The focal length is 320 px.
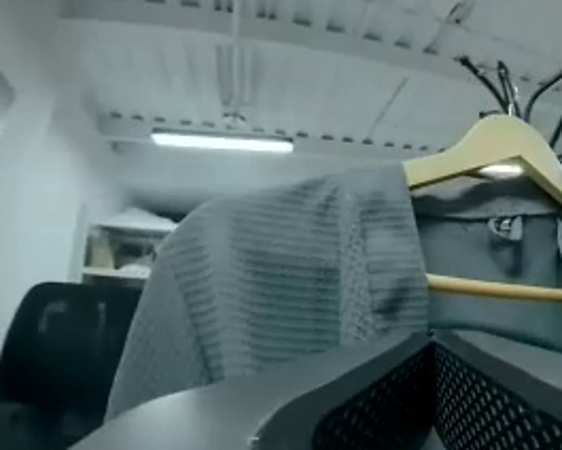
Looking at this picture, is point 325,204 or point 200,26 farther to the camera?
point 200,26

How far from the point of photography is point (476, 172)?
200mm

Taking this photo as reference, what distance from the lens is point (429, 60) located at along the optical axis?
1911 mm

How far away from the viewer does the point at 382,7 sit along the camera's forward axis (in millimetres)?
1609

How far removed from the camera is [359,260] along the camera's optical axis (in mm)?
151

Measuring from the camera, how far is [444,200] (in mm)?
194

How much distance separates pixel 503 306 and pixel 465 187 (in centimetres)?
8.7

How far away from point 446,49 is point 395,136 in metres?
1.383

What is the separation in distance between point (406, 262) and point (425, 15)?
6.925ft

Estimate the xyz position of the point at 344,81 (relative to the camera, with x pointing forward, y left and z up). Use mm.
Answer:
(2395, -453, 1143)

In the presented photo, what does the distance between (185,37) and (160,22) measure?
0.179 metres

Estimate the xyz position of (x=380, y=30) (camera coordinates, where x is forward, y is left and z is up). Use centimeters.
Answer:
(180.3, -57.5, 127.8)

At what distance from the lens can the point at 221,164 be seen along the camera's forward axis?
3661mm

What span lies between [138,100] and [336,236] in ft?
10.818

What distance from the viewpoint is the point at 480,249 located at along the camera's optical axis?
183 mm

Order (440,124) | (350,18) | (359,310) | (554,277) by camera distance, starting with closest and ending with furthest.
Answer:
(359,310), (554,277), (350,18), (440,124)

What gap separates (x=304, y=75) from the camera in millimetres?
2386

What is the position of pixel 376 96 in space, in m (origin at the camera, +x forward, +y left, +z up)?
(2.533, -0.767, 1.101)

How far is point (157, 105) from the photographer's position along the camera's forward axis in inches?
118.45

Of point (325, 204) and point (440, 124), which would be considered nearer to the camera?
point (325, 204)

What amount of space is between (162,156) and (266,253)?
3.772m

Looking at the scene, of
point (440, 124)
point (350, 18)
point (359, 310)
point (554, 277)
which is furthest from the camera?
point (440, 124)
